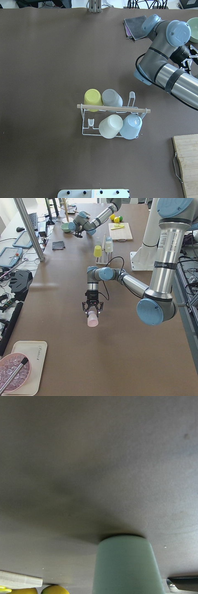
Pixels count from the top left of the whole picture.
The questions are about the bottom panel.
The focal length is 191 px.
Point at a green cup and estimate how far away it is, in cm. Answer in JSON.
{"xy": [125, 565], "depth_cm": 15.8}
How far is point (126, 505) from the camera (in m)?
0.138
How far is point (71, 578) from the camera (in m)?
0.421
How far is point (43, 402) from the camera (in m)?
0.070
